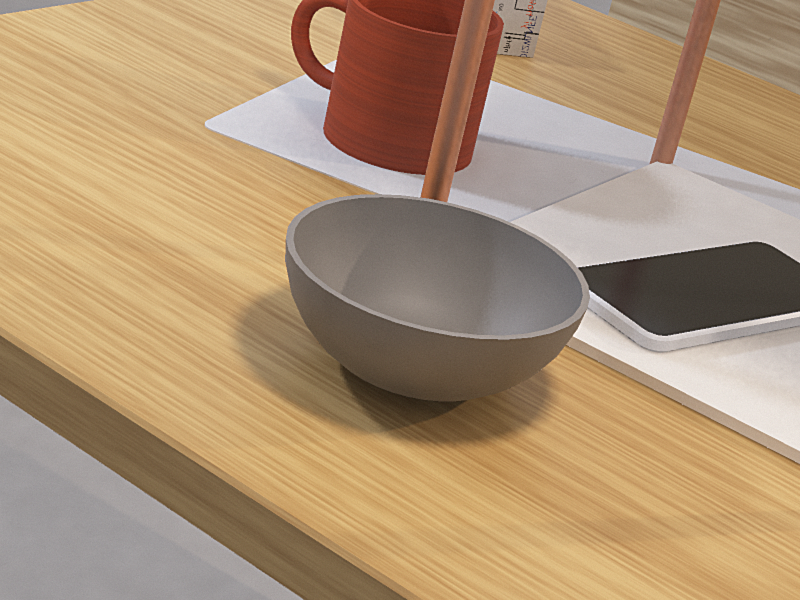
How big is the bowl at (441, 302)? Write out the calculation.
True span ≈ 11.5 cm
Edge pixels: (285, 261), (571, 337)
Apparent span = √((571 − 285)² + (337 − 261)²) = 296 px
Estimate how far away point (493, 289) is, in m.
0.77
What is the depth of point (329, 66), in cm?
103.7
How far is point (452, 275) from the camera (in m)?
0.77
